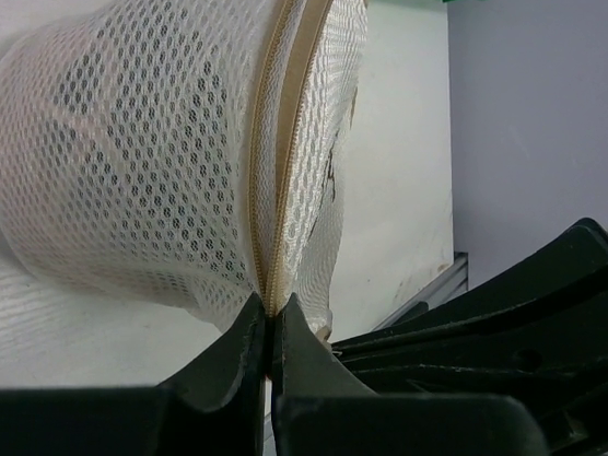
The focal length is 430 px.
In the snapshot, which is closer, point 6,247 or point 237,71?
point 237,71

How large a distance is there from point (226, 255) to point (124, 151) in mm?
52

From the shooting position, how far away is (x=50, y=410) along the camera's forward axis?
0.032 m

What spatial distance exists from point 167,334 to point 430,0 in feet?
1.857

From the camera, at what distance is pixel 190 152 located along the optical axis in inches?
5.39

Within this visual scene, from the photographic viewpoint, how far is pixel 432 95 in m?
0.619

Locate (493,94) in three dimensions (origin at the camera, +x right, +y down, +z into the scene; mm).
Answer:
(305, -214, 679)

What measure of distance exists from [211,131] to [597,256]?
14.6 cm

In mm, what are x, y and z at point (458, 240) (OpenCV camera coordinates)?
(280, 22, 769)

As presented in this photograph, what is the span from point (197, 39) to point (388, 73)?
0.422m

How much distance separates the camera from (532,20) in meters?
0.627

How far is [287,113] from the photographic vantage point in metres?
0.119

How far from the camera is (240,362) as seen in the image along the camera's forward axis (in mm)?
85

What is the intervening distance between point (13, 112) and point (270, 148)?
12.9 centimetres

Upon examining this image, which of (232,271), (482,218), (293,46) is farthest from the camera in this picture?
(482,218)

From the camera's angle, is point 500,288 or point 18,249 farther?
point 18,249

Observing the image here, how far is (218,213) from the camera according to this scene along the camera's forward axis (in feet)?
0.452

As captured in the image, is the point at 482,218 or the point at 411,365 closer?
the point at 411,365

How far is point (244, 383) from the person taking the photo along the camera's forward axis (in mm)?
74

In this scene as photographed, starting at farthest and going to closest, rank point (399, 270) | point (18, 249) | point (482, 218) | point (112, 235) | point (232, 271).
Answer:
point (482, 218) > point (399, 270) > point (18, 249) > point (112, 235) > point (232, 271)

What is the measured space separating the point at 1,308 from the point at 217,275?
13.8 centimetres

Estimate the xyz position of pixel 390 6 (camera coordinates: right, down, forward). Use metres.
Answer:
(0.104, -0.266, 0.506)

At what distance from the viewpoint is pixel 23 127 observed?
173 millimetres
